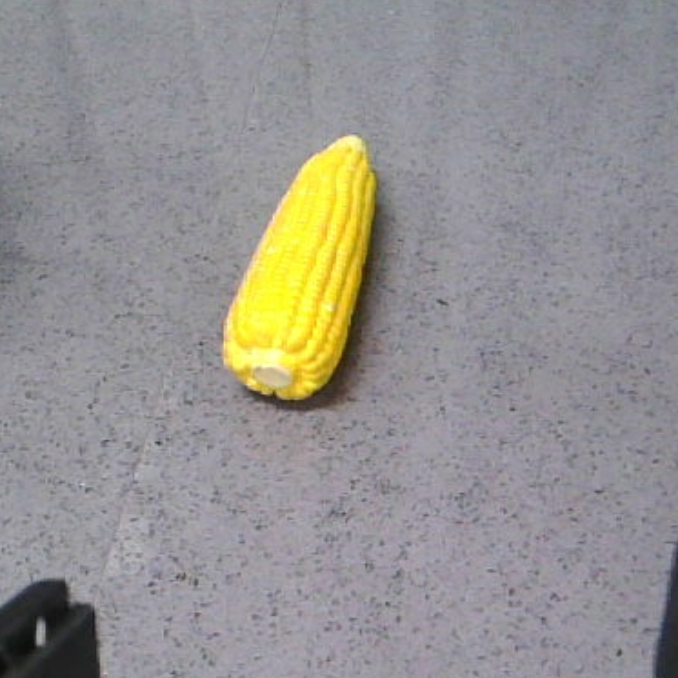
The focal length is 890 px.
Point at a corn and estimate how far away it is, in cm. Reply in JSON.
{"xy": [286, 326], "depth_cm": 36.1}
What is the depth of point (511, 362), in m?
0.407
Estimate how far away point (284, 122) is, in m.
0.548
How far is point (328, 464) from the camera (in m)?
0.366
